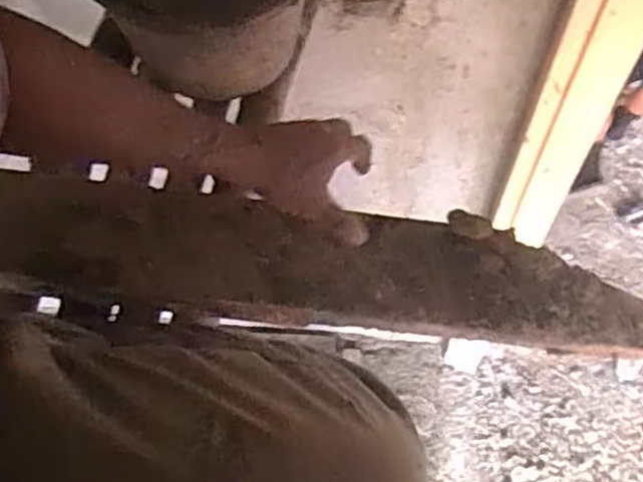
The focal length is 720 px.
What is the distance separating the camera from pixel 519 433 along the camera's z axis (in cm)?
216.9

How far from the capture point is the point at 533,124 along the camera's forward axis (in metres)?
1.12

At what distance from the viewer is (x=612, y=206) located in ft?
7.64

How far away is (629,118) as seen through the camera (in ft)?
7.92

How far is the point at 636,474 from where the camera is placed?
6.879 ft

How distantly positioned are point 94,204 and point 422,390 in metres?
1.60

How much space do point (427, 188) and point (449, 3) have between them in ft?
1.62

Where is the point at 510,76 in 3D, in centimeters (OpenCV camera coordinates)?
(29.5, -25.8, 110.1)

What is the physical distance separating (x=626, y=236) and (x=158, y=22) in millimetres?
2017

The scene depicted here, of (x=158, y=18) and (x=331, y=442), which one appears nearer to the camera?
(x=331, y=442)

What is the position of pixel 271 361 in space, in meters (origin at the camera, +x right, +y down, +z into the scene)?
(-0.030, 0.075, 0.455)

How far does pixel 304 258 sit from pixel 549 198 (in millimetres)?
720

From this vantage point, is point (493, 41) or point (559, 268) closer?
point (559, 268)

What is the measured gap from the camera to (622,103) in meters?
2.37

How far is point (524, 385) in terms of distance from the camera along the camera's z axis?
2214mm

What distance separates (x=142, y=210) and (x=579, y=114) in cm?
70.3

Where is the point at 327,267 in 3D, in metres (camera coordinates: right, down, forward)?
(0.007, 0.025, 0.700)

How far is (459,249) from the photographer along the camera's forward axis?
0.70 meters

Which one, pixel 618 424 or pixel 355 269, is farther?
pixel 618 424

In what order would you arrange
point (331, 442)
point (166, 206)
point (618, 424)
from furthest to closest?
point (618, 424) > point (166, 206) > point (331, 442)

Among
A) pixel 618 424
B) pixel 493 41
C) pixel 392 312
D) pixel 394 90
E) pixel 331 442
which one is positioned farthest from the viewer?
pixel 618 424

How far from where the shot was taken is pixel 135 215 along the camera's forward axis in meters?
0.75

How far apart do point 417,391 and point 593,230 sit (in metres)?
0.83
